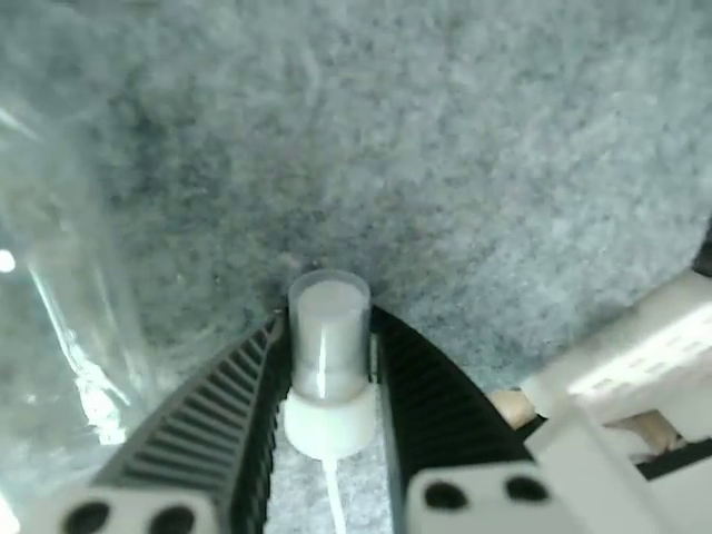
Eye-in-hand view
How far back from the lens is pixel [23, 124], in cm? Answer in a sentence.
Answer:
Pixel [23, 124] appears at a camera distance of 9.2 cm.
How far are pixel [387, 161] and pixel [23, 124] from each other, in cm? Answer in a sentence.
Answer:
distance from pixel [387, 161] to pixel [23, 124] is roughly 7.1 cm
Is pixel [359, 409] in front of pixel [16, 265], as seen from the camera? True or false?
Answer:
false
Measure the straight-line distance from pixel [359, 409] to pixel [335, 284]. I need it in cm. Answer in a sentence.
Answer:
The distance separating pixel [359, 409] and pixel [335, 284] is roughly 3.4 cm.
